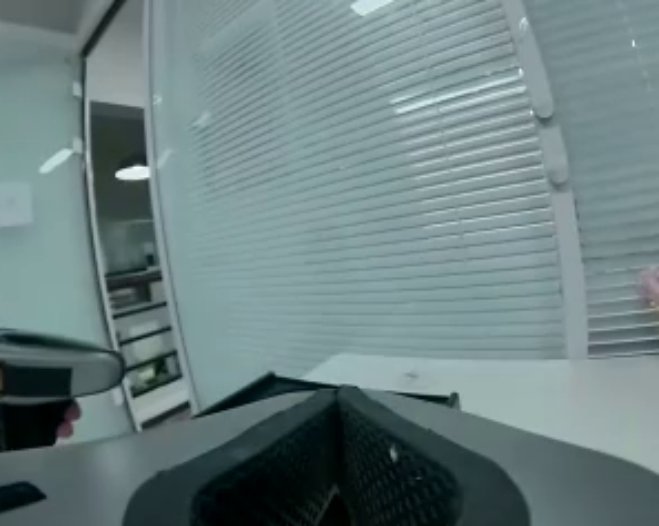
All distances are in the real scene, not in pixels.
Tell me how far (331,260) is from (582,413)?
506 millimetres

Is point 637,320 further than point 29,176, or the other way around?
point 29,176

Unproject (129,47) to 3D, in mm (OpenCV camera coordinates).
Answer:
(-1574, -1645, 2064)

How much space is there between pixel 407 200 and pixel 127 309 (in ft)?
7.595

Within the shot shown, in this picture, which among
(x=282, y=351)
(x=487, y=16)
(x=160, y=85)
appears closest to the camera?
(x=487, y=16)

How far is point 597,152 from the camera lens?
39.3 centimetres

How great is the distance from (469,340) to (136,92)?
9.098ft

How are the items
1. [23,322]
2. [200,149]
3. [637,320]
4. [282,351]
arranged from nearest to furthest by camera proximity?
[637,320] → [282,351] → [200,149] → [23,322]

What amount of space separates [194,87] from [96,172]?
165.0 cm

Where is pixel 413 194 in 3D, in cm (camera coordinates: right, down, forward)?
(15.0, -12.1, 57.5)

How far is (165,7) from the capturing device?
99.3 centimetres

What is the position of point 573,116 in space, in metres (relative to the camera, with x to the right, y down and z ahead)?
(0.365, -0.210, 0.403)

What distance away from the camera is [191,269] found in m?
1.021

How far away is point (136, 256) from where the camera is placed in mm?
2266

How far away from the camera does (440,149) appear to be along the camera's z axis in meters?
0.534

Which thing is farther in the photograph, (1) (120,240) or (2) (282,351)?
(1) (120,240)

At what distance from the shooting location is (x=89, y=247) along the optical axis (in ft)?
5.809

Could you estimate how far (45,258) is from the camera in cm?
150.6

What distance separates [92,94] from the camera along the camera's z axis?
188.5 centimetres

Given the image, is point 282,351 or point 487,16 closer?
point 487,16

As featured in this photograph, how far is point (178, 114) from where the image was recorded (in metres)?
0.978

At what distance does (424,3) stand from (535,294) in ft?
1.788

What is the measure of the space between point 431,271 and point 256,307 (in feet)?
1.565
